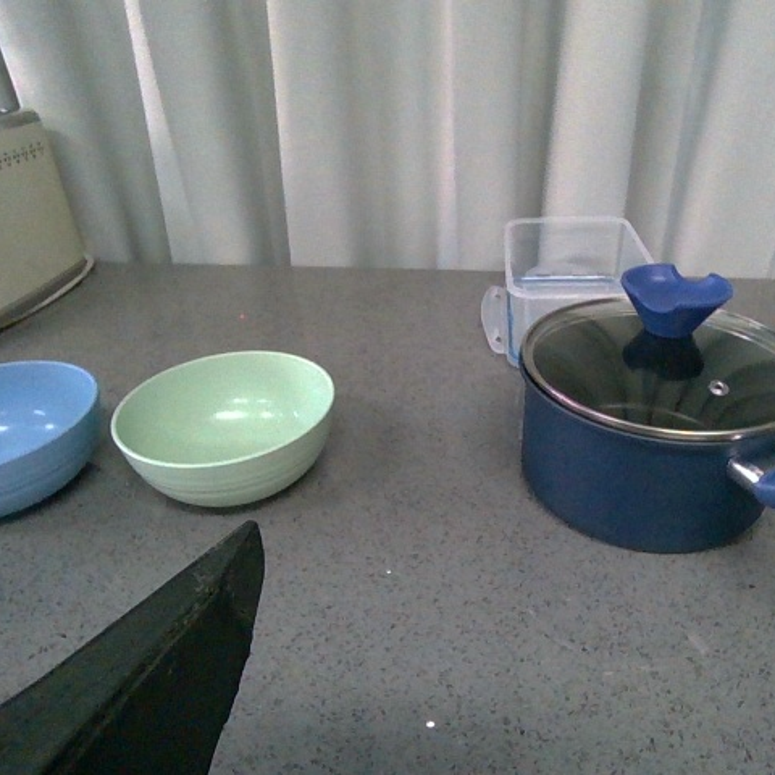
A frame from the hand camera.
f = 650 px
What's the remaining forward stroke to the green bowl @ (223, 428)?
Options: 12.2 inches | 26.6 inches
Answer: 12.2 inches
how far left-right is the green bowl relative to the hand
Options: left 7.1 inches | right 7.1 inches
Answer: left 7.1 inches
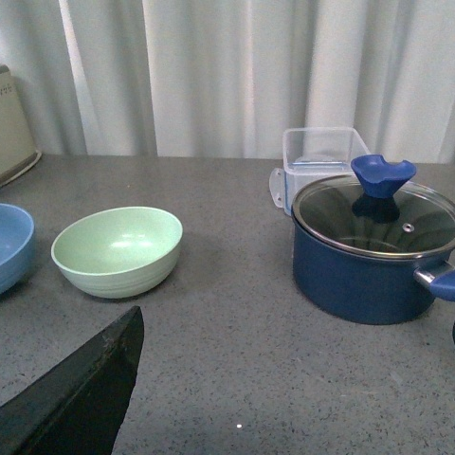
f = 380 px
What's the remaining forward stroke to the green bowl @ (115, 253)?
Options: 18.1 inches | 12.0 inches
Answer: 12.0 inches
how far left-right is the green bowl relative to the hand
Options: left 7.3 inches | right 7.3 inches
Answer: left 7.3 inches
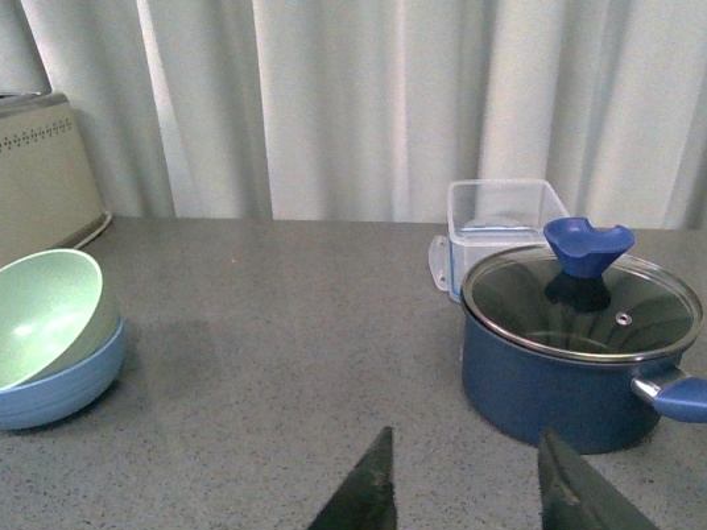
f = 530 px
What's the remaining forward stroke to the blue bowl @ (46, 401)?
Options: 18.3 inches | 39.8 inches | 8.4 inches | 86.8 inches
Answer: 8.4 inches
how far left-right is the blue bowl @ (46, 401) relative to the hand
Options: right 10.5 inches | left 10.5 inches
Answer: left 10.5 inches
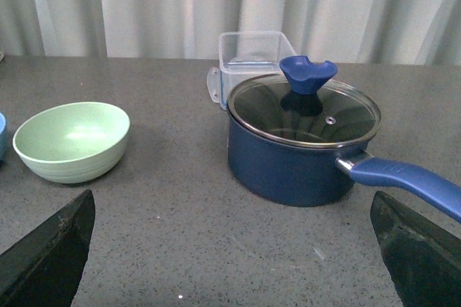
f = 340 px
What's the remaining forward stroke to the green bowl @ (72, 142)?
Options: 12.1 inches | 36.2 inches | 20.9 inches
Answer: 12.1 inches
how far left-right is the green bowl relative to the hand
Options: left 7.1 inches | right 7.1 inches
Answer: left 7.1 inches
